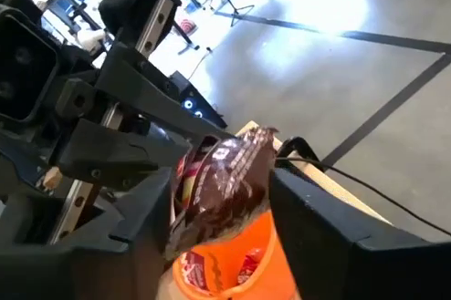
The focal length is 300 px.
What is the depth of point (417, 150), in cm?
130.3
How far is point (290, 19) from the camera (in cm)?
299.2
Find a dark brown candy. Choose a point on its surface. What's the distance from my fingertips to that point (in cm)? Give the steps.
Where the fingertips would meet: at (228, 184), depth: about 10.9 cm
Dark brown candy: at (229, 199), depth: about 10.4 cm
Ahead = object depth - fingertip depth = 10.4 - 10.9 = -0.5 cm
Right of the fingertips: about 0.0 cm
Down from the fingertips: about 0.4 cm
Total distance = sqrt(ahead^2 + right^2 + down^2) = sqrt((-0.5)^2 + 0.0^2 + 0.4^2) = 0.6 cm
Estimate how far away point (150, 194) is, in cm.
8.2
